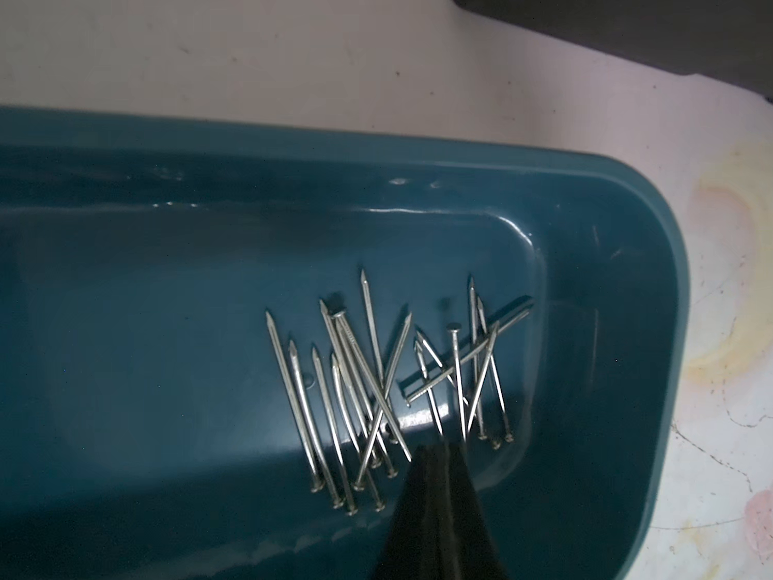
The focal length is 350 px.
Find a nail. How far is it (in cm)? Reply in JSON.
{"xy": [271, 323], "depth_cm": 12.7}
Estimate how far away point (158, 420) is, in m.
0.120
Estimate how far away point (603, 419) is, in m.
0.145
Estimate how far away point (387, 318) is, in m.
0.142
